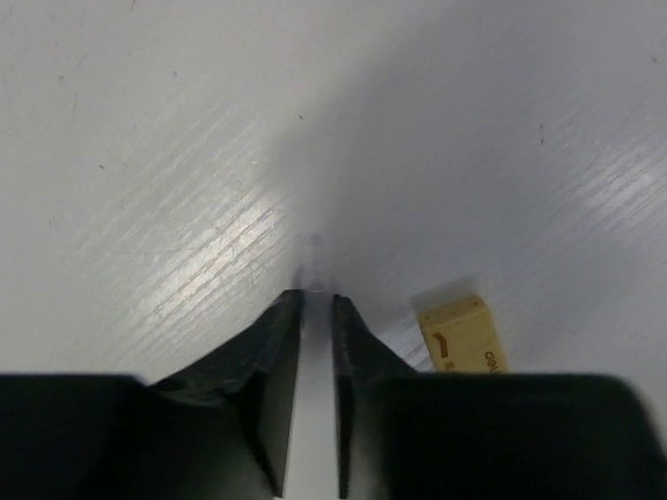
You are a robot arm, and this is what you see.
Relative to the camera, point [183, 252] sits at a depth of 14.9 centimeters.
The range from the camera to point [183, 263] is 15.0 centimeters.
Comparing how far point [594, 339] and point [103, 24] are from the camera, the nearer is point [103, 24].
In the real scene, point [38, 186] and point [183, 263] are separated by 5.2 centimeters, point to point.
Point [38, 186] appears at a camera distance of 14.5 centimeters.
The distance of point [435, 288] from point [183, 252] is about 8.4 centimeters.
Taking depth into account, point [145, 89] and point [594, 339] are 16.5 centimeters apart.
